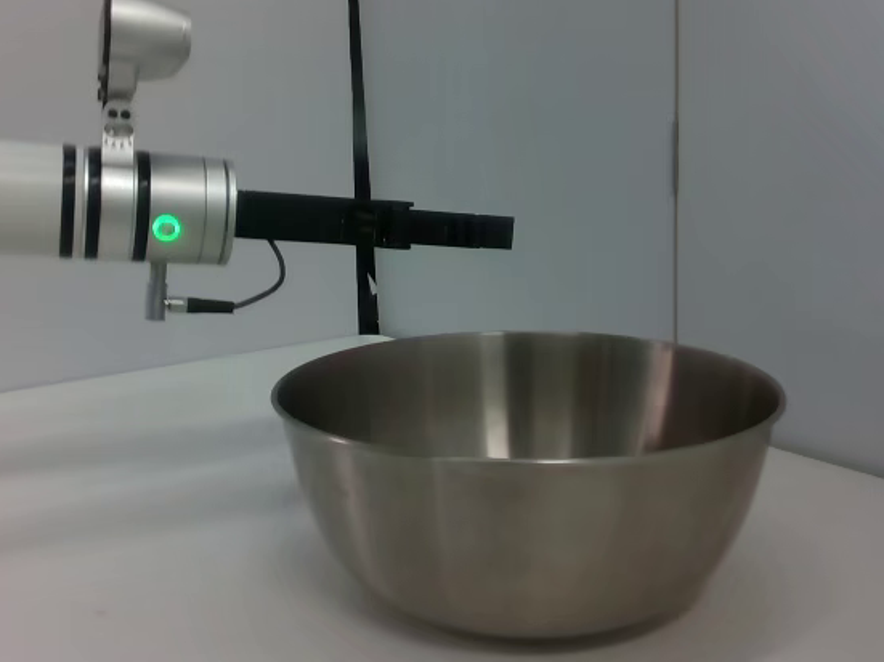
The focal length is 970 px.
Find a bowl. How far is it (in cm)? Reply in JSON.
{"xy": [531, 484], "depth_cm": 34.7}
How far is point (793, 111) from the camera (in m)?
0.57
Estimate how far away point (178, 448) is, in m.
0.66
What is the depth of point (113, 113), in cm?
48.7
